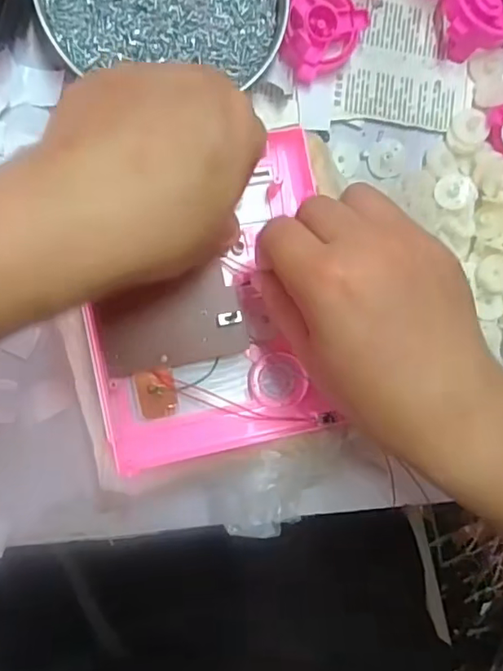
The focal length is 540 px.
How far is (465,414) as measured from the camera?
0.699 ft

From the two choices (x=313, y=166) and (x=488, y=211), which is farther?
(x=488, y=211)

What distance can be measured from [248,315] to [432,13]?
0.232 m

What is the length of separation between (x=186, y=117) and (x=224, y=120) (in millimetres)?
15

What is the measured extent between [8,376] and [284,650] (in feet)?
0.955

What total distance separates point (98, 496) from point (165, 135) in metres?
0.213

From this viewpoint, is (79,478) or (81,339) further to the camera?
(79,478)

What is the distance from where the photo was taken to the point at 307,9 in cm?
32.1

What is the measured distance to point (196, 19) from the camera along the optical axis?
1.006 feet

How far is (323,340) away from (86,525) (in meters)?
0.192

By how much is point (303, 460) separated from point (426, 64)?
0.259 meters

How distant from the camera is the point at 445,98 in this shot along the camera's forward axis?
1.150 ft

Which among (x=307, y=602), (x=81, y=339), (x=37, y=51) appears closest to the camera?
(x=81, y=339)

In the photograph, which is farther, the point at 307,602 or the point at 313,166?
the point at 307,602

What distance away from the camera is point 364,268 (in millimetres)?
209

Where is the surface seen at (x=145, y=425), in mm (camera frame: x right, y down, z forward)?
(-56, 47, 281)

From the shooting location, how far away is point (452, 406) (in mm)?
212

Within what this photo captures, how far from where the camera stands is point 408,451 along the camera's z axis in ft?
0.725

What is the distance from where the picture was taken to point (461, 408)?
21.3 cm

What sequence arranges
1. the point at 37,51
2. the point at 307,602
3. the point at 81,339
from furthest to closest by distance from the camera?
the point at 307,602 > the point at 37,51 > the point at 81,339

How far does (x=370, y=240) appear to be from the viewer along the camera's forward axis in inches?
8.61

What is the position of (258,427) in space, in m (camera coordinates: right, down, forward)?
(0.003, 0.050, 0.294)

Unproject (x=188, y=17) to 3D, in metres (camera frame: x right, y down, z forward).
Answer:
(-0.035, -0.179, 0.307)
